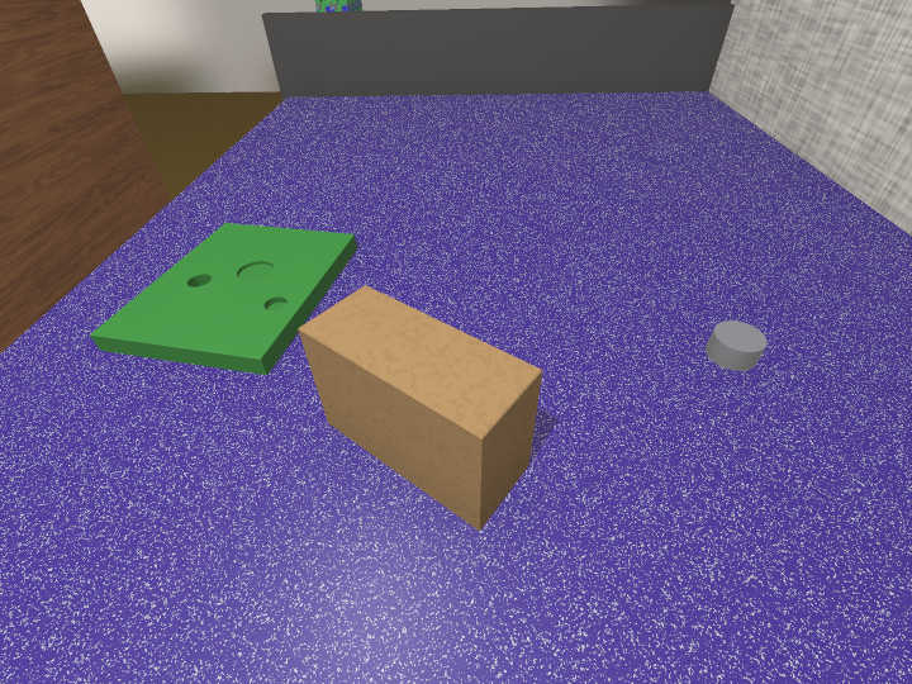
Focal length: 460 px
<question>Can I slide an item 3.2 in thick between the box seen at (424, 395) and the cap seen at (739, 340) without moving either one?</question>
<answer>yes</answer>
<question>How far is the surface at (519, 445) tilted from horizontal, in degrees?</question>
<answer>90</answer>
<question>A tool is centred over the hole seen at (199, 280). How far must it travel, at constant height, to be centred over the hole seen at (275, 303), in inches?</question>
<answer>3.4</answer>
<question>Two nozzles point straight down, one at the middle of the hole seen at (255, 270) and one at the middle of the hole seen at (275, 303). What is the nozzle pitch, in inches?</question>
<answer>2.3</answer>
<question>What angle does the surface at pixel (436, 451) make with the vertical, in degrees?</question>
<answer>0</answer>
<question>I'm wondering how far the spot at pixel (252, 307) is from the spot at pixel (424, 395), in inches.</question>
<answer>9.0</answer>
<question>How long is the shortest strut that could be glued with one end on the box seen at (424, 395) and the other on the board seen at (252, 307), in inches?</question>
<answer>2.8</answer>
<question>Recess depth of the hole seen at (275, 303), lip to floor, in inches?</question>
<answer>0.2</answer>
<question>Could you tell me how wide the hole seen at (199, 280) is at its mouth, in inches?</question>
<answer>0.8</answer>
